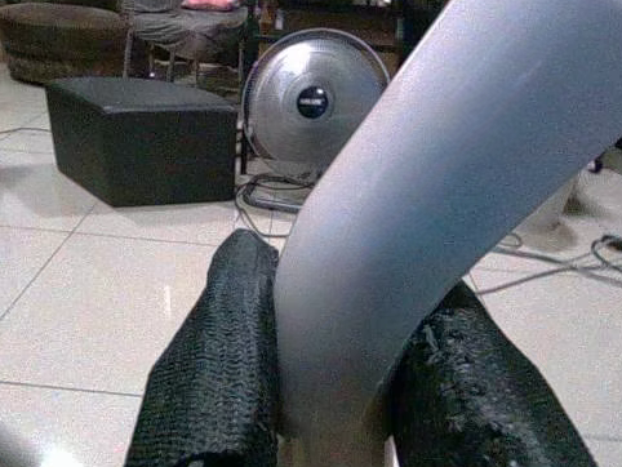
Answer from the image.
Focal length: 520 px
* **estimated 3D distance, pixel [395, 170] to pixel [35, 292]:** 114.4 cm
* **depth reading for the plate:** not visible
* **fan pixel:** [312, 105]
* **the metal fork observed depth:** no metal fork in view
